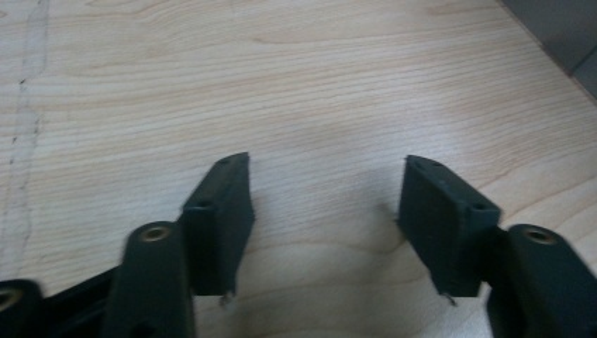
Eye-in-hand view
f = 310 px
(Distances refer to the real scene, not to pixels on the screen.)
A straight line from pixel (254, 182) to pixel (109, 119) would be 6.8 cm long.
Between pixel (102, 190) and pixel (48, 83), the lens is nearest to pixel (102, 190).
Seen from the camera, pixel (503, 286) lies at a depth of 6.4 cm.
